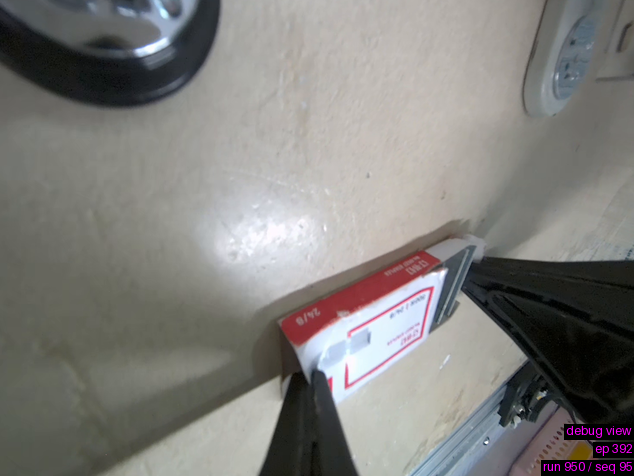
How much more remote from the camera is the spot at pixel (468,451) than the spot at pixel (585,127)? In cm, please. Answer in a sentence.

It's 14 cm farther away.

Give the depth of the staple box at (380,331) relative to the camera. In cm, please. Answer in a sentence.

I'd estimate 11 cm.

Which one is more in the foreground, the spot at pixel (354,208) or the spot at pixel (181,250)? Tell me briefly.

Looks like the spot at pixel (181,250).

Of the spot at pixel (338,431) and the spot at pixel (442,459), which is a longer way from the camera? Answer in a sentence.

The farther one is the spot at pixel (442,459).

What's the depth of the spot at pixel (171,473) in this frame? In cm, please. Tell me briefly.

Roughly 9 cm.

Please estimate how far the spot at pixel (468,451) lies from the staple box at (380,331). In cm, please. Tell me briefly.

31 cm or so.

